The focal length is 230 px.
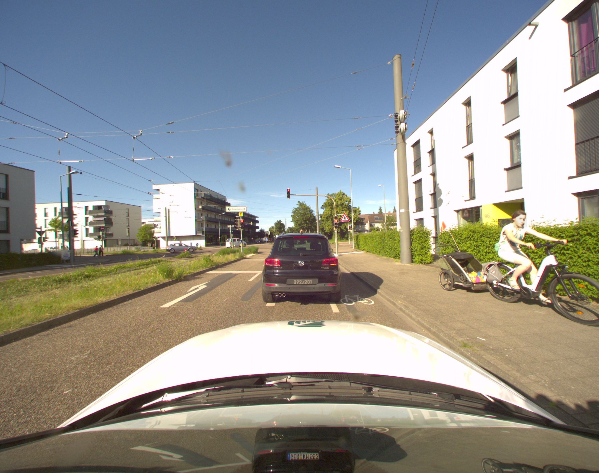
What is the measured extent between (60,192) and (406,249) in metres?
30.5

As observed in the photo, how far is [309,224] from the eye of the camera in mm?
68097

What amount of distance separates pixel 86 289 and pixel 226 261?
6.86 meters

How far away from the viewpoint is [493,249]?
443 centimetres

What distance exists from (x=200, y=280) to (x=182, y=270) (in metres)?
1.20

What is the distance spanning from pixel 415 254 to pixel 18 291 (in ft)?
50.4

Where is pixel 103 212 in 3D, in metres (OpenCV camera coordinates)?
(-50.57, -6.05, 59.18)

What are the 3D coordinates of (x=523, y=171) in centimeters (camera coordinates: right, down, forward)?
(880, -251, 866)

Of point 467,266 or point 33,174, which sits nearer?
point 467,266

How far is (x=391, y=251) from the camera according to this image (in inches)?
521

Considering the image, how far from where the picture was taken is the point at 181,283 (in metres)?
7.81

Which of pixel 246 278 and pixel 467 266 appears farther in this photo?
pixel 246 278

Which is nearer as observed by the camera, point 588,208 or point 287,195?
point 588,208

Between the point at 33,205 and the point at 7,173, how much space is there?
317 centimetres

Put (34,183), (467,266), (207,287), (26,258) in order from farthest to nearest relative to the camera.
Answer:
1. (34,183)
2. (26,258)
3. (207,287)
4. (467,266)

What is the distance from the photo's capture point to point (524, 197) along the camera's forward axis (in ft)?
28.4

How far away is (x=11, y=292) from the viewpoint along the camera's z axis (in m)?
7.79

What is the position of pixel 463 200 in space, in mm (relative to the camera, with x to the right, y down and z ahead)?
(8877, -1924, 12031)

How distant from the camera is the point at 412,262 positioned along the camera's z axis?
11.1m

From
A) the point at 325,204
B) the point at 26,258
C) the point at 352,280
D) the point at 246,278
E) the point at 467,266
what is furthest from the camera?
the point at 325,204

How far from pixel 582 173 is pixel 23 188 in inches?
1493

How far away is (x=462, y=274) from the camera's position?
5186 millimetres

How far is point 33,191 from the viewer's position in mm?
22445
